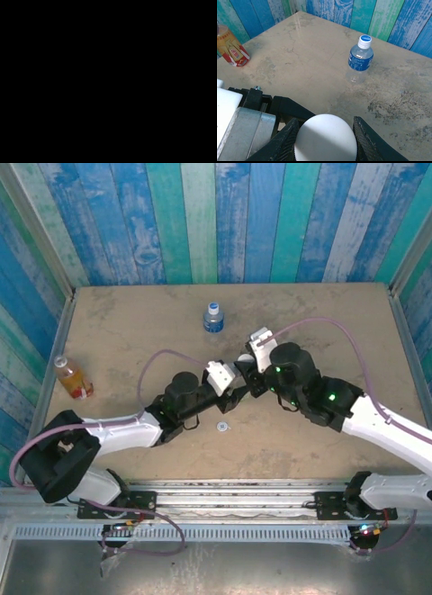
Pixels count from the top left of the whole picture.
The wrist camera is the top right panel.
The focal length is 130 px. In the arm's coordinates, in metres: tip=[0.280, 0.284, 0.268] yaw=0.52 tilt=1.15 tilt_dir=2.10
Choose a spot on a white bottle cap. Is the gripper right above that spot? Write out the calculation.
White bottle cap: at (325, 139)
Where the gripper would land: (326, 124)
Error right in the picture ~ 0.000 m
Error up in the picture ~ -0.013 m
Picture right, in the arm's axes = (cos(yaw), sin(yaw)) = (cos(0.52), sin(0.52)) = (0.868, 0.497)
Picture up, in the arm's axes = (-sin(yaw), cos(yaw)) = (-0.497, 0.868)
Move = error right * picture right + error up * picture up = 0.000 * (0.868, 0.497) + (-0.013) * (-0.497, 0.868) = (0.006, -0.011) m
New position = tip + move = (0.280, 0.284) + (0.006, -0.011) = (0.286, 0.273) m
Length of the move = sqrt(0.006**2 + (-0.011)**2) = 0.013 m
Lined up (within 0.02 m)? 0.013 < 0.02, so yes
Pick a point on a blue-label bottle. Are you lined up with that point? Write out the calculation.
Blue-label bottle: at (360, 59)
Where the gripper would land: (326, 124)
Error right in the picture ~ 0.083 m
Error up in the picture ~ 0.217 m
Picture right, in the arm's axes = (cos(yaw), sin(yaw)) = (cos(0.52), sin(0.52)) = (0.868, 0.497)
Picture up, in the arm's axes = (-sin(yaw), cos(yaw)) = (-0.497, 0.868)
Move = error right * picture right + error up * picture up = 0.083 * (0.868, 0.497) + 0.217 * (-0.497, 0.868) = (-0.036, 0.230) m
New position = tip + move = (0.280, 0.284) + (-0.036, 0.230) = (0.244, 0.514) m
Length of the move = sqrt((-0.036)**2 + 0.230**2) = 0.233 m
Lined up (within 0.02 m)? 0.233 >= 0.02, so no
